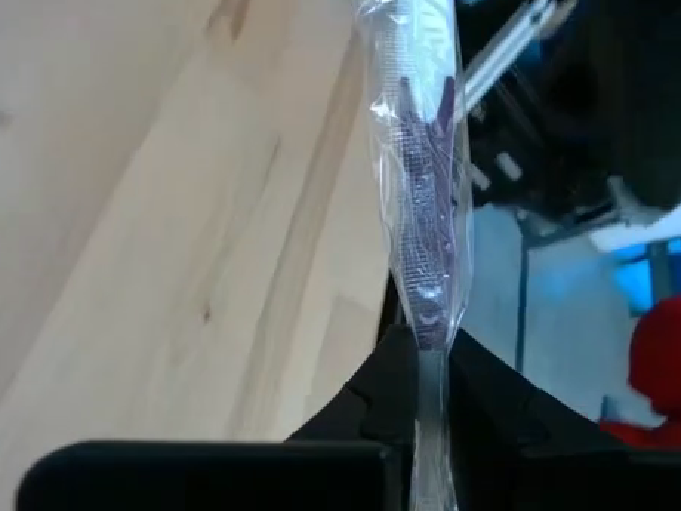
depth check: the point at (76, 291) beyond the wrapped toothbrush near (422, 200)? yes
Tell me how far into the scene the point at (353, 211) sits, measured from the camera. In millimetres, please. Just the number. 348
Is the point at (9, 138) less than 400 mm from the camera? yes
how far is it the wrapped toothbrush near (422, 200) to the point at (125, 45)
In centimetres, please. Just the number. 22.1
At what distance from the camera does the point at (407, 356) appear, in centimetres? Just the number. 8.7
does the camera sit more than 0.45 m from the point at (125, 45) no
